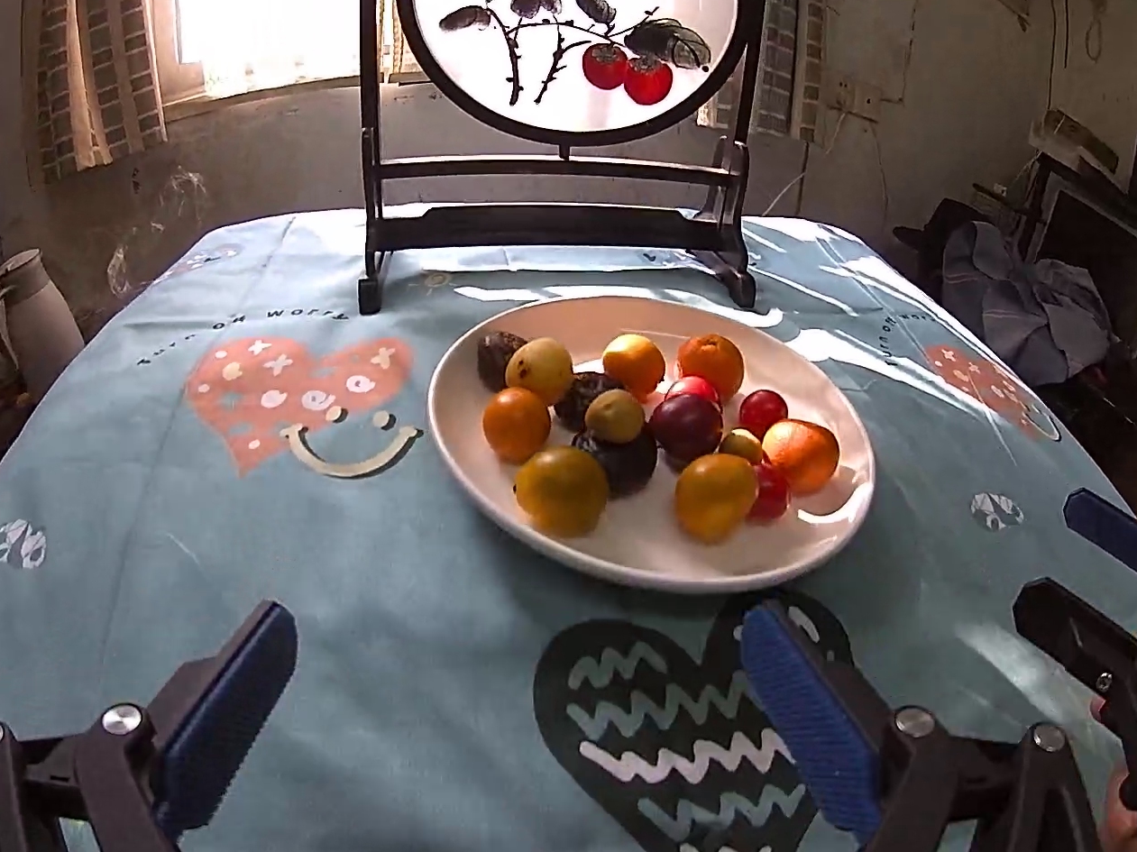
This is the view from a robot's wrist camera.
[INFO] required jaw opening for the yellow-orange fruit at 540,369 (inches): 1.4
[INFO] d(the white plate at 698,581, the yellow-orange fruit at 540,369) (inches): 5.7
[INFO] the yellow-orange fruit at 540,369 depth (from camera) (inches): 11.7
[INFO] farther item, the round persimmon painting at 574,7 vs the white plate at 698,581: round persimmon painting
